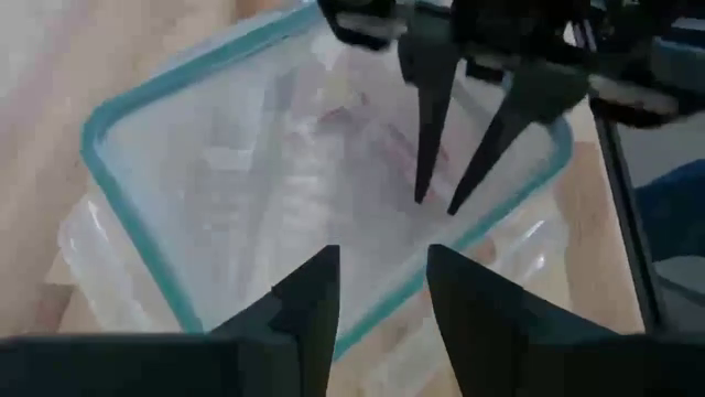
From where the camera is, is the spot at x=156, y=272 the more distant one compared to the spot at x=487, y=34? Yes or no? yes
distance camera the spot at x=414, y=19 7 in
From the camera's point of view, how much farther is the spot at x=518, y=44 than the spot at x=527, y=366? 4 in
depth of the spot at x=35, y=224 10 in
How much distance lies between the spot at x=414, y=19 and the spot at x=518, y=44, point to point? 2 in
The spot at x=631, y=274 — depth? 11 in
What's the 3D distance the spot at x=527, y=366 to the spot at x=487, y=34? 6 in
